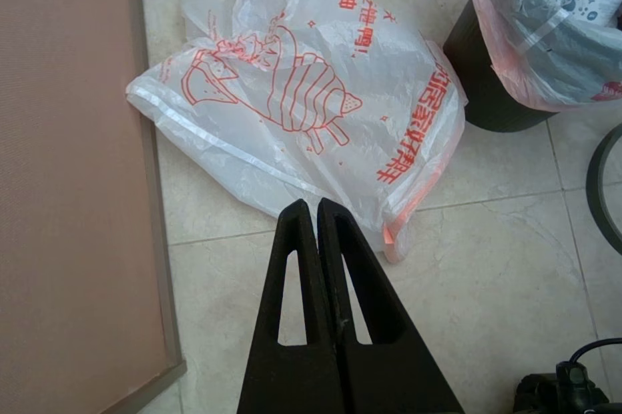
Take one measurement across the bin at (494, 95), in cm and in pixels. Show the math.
Real size ≈ 18.0 cm
Endpoints: (449, 35), (520, 130)
Size in the image = √((520 − 449)² + (130 − 35)²) = 119 px
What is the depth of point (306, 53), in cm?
57.2
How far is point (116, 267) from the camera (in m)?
0.481
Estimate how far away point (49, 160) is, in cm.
38.1
